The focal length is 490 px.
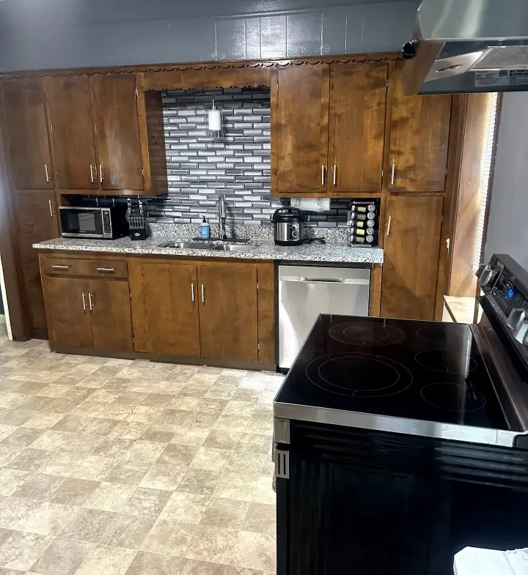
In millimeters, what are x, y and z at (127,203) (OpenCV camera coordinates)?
(-1168, -718, 4180)

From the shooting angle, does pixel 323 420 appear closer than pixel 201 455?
Yes

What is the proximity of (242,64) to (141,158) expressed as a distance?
3.46 feet

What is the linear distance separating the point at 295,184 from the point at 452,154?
43.0 inches

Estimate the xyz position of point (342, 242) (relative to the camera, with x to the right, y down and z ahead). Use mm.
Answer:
(620, -361, 3863)

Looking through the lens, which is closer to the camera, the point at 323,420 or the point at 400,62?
the point at 323,420

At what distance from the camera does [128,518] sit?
2215 mm

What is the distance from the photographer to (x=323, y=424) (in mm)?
1357

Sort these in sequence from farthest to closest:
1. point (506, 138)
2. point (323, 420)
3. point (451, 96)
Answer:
point (451, 96) > point (506, 138) > point (323, 420)

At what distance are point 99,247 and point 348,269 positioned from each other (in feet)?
6.32

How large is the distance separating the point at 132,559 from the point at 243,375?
71.1 inches

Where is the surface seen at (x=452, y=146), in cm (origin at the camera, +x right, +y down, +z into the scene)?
(126, -95, 327)

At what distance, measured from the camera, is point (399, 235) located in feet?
11.5

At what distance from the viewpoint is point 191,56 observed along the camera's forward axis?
3.74 m

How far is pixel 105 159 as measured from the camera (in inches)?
153

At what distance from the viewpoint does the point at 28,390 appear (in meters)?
3.48

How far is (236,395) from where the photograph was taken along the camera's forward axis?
3.37m

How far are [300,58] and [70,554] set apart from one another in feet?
10.4

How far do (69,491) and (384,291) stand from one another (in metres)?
2.41

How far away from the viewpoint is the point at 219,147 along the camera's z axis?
3.96m

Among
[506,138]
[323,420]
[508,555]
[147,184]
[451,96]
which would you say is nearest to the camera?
[508,555]

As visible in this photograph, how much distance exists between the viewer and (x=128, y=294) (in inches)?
151

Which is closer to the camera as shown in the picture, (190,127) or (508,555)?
(508,555)
